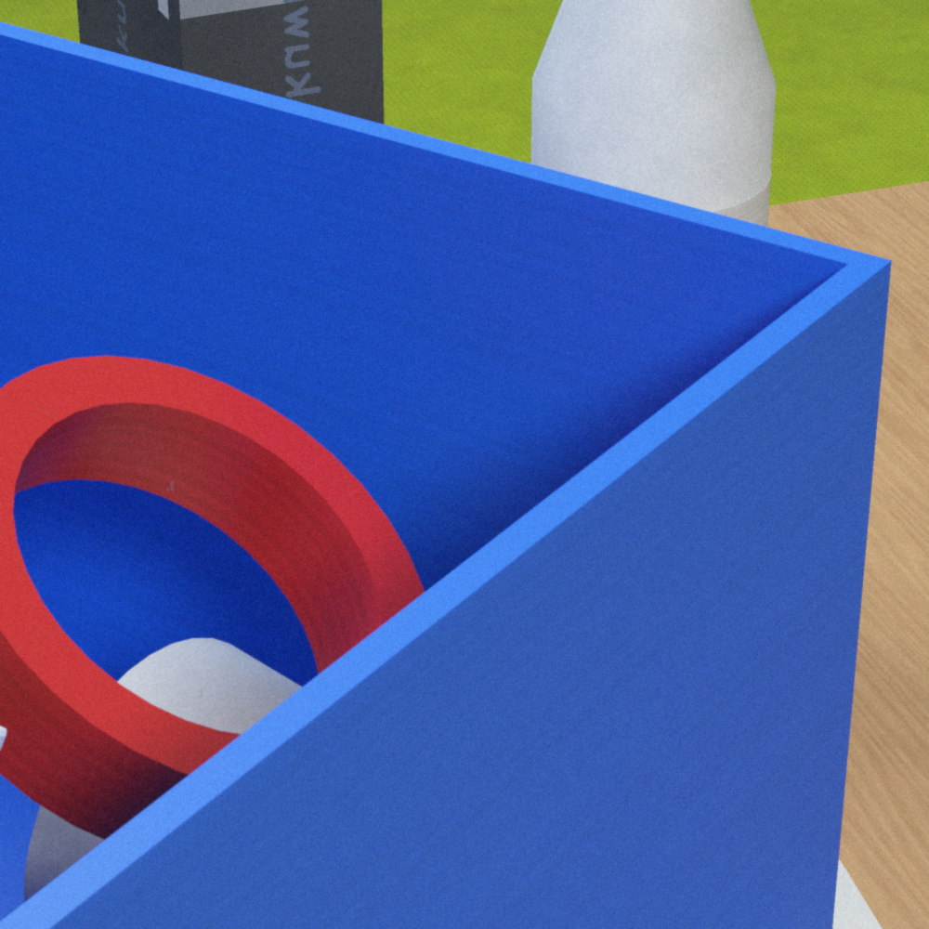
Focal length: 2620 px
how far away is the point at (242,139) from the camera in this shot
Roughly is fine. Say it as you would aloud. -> five hundred fifty-six millimetres
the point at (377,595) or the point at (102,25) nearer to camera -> the point at (377,595)
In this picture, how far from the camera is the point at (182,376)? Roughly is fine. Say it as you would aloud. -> five hundred thirteen millimetres
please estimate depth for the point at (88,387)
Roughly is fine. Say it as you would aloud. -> four hundred ninety-seven millimetres
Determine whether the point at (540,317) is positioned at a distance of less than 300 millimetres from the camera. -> nope
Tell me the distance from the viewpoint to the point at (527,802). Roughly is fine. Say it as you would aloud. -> four hundred twenty millimetres
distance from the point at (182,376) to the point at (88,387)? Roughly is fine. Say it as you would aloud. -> twenty-three millimetres
